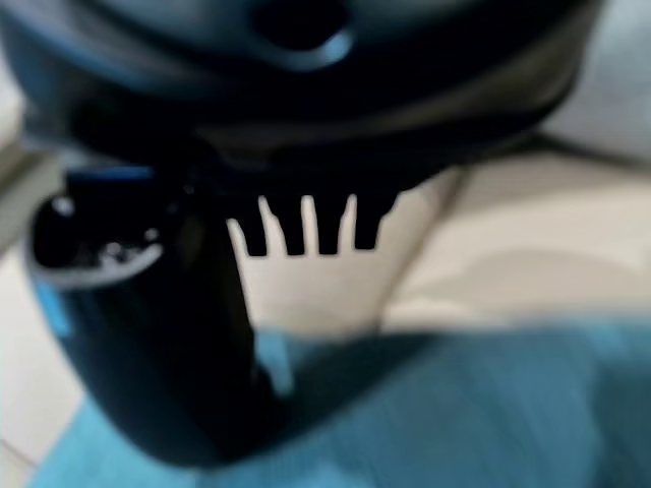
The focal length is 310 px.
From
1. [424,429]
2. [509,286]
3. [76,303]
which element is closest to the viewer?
[76,303]

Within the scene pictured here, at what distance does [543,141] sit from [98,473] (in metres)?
0.384

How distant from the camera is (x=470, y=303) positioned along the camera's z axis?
254mm

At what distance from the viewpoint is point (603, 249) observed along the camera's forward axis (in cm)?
20.7

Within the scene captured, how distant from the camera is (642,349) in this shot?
7.5cm

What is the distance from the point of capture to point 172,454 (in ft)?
0.270

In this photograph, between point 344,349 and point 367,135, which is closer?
point 367,135

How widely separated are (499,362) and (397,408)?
0.029m

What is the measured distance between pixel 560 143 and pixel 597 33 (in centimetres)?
11.5

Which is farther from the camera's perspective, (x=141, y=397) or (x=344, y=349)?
(x=344, y=349)

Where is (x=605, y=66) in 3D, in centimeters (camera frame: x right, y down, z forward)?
(17.8, -11.9, 19.1)

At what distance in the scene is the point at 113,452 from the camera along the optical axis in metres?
0.091

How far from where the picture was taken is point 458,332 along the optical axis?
0.089 m

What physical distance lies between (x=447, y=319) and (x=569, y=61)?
0.762 feet

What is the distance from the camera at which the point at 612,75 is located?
0.192 metres

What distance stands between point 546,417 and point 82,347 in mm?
100

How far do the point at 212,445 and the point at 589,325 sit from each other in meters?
0.116

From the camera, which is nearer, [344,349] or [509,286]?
[344,349]

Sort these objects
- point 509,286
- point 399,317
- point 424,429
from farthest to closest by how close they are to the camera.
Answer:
point 399,317 → point 509,286 → point 424,429

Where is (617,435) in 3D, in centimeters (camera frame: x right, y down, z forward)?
(6.4, 3.9, 6.5)

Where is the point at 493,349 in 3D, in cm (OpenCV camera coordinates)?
(4.5, 2.5, 8.1)

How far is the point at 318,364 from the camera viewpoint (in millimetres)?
88

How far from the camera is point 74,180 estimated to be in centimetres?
6.1
